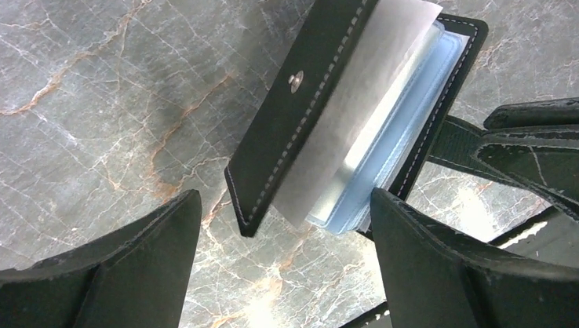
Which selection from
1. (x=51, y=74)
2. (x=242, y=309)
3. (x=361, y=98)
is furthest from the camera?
(x=242, y=309)

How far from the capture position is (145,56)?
0.156m

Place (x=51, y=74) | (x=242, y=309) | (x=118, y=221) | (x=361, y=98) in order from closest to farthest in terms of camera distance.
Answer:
(x=361, y=98), (x=51, y=74), (x=118, y=221), (x=242, y=309)

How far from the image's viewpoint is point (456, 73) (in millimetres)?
133

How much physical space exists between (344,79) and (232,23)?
66 mm

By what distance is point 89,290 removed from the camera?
2.61 inches

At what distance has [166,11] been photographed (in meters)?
0.153

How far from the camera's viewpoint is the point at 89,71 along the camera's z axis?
0.502 feet

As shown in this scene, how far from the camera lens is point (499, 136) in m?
0.105

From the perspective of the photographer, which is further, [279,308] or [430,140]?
[279,308]

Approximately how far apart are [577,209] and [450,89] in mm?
58

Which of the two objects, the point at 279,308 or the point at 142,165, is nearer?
the point at 142,165

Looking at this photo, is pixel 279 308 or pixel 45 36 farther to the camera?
pixel 279 308

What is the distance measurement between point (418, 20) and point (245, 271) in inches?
6.14

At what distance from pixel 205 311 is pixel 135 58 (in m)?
0.144

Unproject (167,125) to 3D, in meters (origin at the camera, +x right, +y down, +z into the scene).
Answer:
(-0.060, -0.019, 0.167)

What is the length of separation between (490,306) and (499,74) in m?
0.182

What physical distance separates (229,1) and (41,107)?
3.91 inches

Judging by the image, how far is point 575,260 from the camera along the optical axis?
255mm

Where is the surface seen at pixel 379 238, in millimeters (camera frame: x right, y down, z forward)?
(36, 29, 135)

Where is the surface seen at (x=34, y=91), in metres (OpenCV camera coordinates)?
(-0.115, -0.033, 0.150)

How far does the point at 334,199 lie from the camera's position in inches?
5.62

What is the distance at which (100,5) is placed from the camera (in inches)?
5.79
